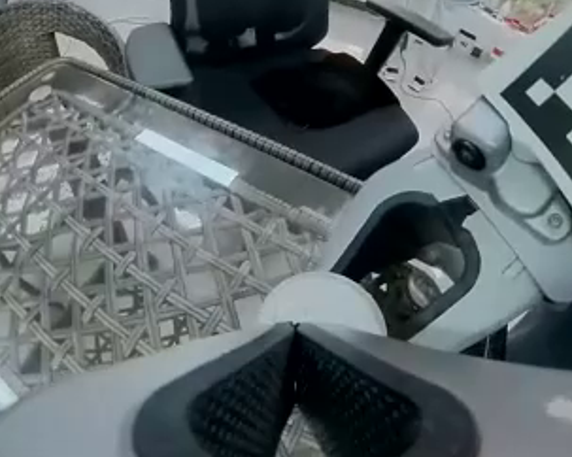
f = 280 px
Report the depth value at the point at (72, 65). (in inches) 11.7in
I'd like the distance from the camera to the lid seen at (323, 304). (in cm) 13.8cm
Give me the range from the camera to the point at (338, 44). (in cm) 188.6cm
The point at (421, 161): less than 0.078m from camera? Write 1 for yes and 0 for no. 0
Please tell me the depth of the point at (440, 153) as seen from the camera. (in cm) 13.6cm
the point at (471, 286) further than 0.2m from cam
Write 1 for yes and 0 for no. 0
